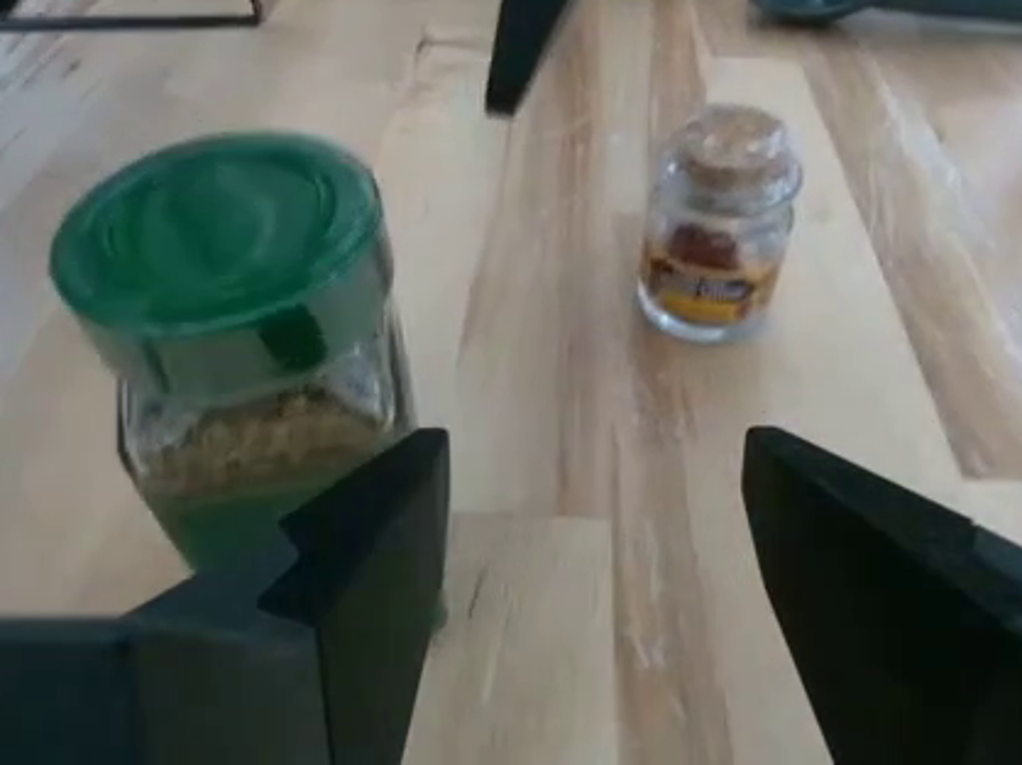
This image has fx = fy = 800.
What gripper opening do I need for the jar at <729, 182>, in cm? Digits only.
4.0
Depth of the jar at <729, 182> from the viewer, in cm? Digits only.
20.6
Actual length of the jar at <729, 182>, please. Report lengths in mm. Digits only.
67
